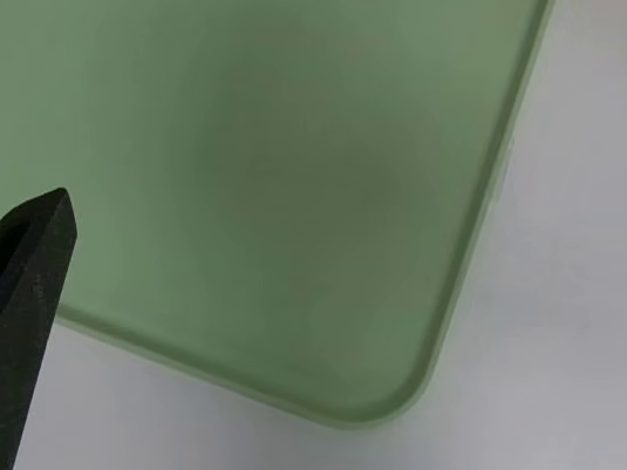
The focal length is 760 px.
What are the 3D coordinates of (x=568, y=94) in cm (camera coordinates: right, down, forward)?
(11.1, -6.1, 33.5)

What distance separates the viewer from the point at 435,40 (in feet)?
1.128

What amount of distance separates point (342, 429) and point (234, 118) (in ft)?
0.481

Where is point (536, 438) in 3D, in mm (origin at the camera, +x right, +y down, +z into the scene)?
(92, 84, 314)

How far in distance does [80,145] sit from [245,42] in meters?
0.092

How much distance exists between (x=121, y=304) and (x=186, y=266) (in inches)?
1.37

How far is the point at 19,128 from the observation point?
1.187 ft

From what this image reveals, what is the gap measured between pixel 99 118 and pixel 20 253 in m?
0.272

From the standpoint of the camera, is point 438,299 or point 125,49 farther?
point 125,49

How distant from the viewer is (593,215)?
12.80 inches

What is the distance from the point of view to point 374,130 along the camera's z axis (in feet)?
1.117

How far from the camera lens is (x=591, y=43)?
337mm

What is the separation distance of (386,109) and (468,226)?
64 mm

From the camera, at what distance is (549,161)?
33.1 cm

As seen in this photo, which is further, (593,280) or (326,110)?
(326,110)

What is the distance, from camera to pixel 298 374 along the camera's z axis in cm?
32.9

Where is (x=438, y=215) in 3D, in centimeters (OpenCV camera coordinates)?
(5.4, -0.8, 33.1)

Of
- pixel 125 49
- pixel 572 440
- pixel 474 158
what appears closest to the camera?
pixel 572 440

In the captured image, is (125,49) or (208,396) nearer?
(208,396)

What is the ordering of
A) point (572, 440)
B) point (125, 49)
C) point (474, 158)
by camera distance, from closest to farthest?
point (572, 440), point (474, 158), point (125, 49)

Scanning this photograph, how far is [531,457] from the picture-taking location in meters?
0.313

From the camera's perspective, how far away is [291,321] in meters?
0.332

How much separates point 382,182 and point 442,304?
59mm
